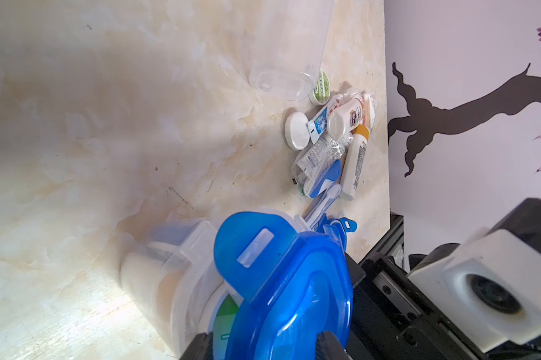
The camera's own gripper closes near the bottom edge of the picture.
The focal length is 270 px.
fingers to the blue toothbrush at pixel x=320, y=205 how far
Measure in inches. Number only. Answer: 12.2
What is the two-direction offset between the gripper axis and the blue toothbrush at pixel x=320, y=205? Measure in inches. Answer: right: 3.4; down: 3.8
